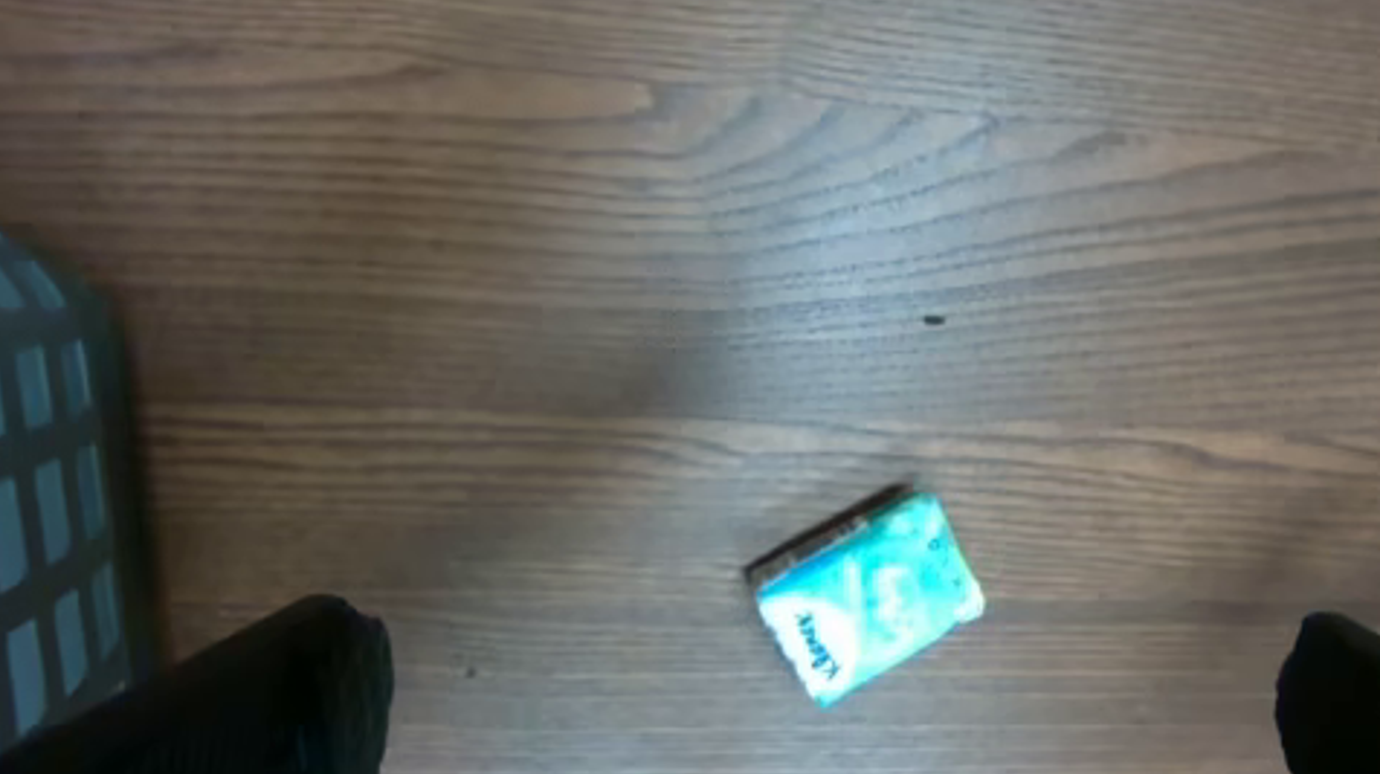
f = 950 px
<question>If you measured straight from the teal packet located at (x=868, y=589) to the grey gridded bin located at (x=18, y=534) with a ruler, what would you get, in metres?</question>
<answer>0.247 metres</answer>
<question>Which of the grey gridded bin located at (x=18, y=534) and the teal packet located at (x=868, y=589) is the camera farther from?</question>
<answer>the teal packet</answer>
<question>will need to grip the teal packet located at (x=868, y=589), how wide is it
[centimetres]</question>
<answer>7.3 centimetres</answer>
